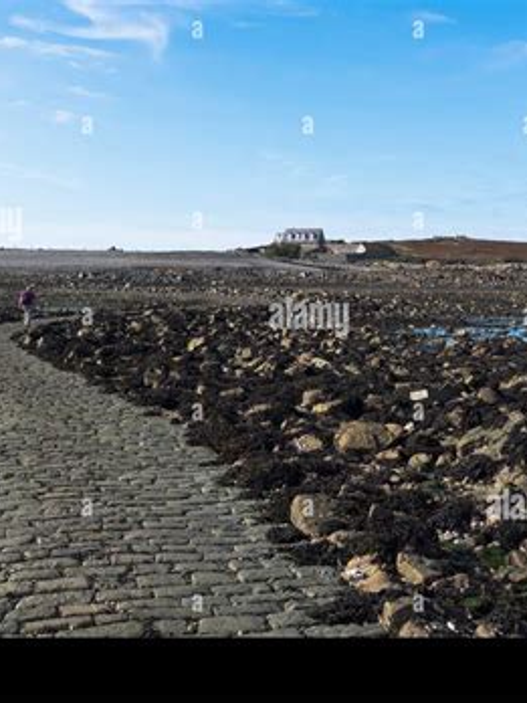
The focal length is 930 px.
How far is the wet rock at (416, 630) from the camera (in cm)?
714.3
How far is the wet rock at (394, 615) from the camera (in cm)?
753.5
